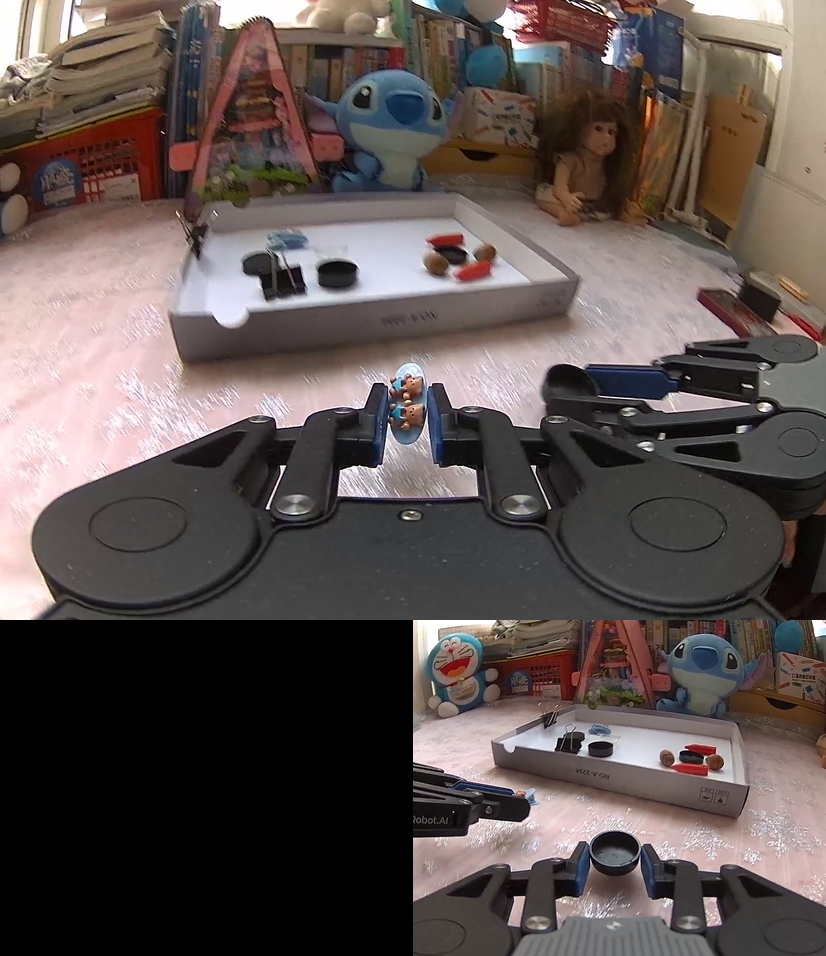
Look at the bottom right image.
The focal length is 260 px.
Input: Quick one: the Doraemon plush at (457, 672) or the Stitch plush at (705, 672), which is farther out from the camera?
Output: The Doraemon plush.
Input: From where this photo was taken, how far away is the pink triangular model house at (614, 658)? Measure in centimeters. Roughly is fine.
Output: The camera is 48 centimeters from the pink triangular model house at (614, 658).
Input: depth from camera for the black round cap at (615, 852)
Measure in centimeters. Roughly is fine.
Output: About 16 centimeters from the camera.
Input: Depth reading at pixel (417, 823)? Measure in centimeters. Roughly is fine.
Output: 10 centimeters.
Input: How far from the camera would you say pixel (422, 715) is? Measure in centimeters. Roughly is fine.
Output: Pixel (422, 715) sits about 55 centimeters away.
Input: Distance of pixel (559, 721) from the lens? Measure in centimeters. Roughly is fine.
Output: The depth is 43 centimeters.
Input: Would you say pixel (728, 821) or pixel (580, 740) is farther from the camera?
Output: That's pixel (580, 740).
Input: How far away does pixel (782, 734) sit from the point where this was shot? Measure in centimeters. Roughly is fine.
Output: 44 centimeters or so.
